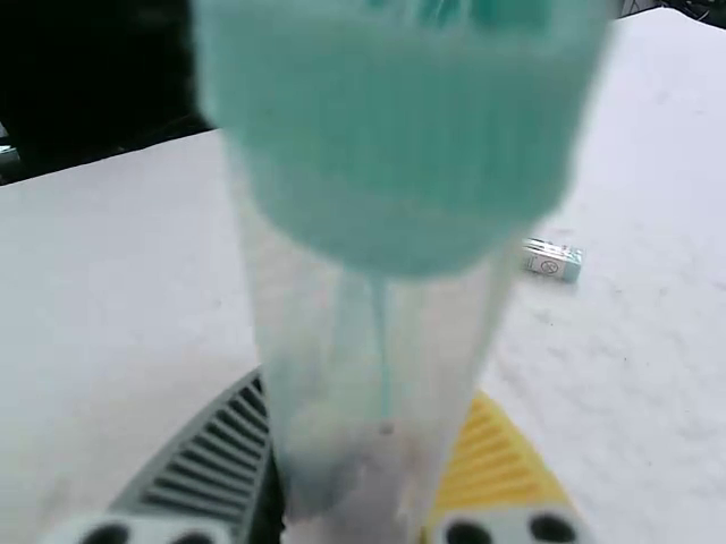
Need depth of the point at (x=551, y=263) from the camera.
Maybe 30.7 centimetres.
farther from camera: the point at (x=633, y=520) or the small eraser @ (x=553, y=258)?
The more distant is the small eraser @ (x=553, y=258).
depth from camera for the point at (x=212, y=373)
Looks like 28.0 centimetres.
